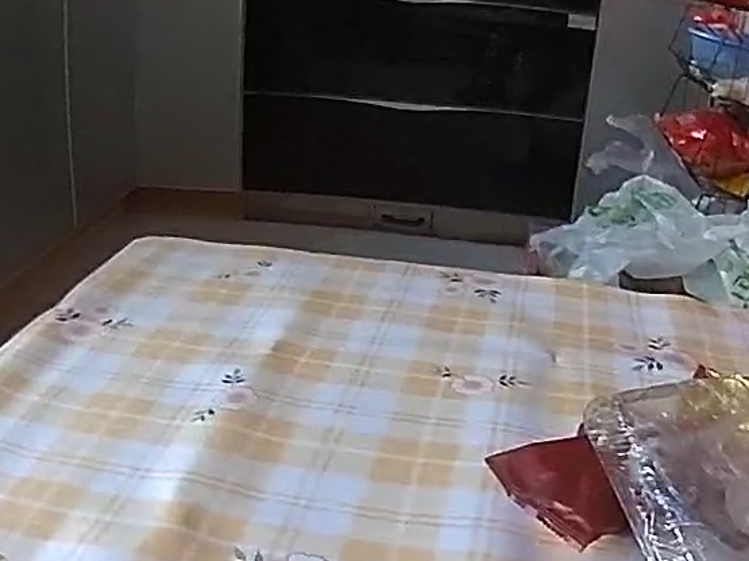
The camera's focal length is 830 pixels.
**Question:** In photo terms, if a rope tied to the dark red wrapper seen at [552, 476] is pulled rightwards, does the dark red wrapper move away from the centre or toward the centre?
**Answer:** away from the centre

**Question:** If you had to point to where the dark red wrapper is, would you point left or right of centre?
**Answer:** right

